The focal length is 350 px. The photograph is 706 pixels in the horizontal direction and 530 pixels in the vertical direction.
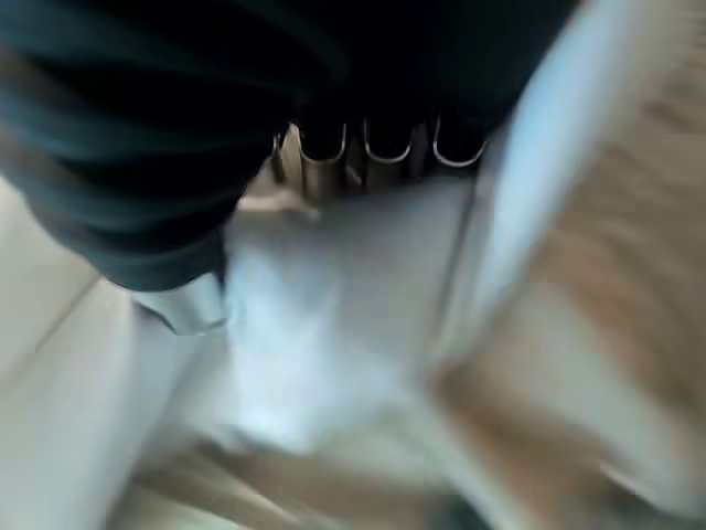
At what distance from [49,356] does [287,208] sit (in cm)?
7.8

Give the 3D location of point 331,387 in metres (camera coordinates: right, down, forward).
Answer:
(-0.002, 0.034, 0.111)

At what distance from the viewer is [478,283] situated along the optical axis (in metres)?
0.111

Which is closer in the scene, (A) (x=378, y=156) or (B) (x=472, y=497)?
(A) (x=378, y=156)

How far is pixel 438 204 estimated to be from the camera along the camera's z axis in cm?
10.5

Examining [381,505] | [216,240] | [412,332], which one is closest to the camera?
[216,240]

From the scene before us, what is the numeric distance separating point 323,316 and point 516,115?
7.5cm

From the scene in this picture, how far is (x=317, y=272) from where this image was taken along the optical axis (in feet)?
0.340

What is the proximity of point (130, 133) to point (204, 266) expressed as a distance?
43 mm

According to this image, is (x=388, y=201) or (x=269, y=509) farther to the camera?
(x=269, y=509)

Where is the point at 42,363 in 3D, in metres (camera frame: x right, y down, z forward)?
(-0.081, 0.023, 0.095)

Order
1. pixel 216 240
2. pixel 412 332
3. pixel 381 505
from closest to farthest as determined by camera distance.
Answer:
1. pixel 216 240
2. pixel 412 332
3. pixel 381 505

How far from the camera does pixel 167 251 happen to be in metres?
0.075

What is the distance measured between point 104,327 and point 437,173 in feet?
0.344

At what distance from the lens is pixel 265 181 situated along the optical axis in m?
0.109

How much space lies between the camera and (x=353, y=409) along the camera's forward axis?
0.114m

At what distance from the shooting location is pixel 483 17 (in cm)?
5.8

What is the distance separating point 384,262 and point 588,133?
0.072 meters

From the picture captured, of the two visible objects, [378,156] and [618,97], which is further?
[618,97]

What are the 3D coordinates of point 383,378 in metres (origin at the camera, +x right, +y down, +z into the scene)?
(0.015, 0.031, 0.111)

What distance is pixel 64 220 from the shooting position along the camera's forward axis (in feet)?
0.206

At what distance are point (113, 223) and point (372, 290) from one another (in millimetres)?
68

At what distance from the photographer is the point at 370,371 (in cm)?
11.0
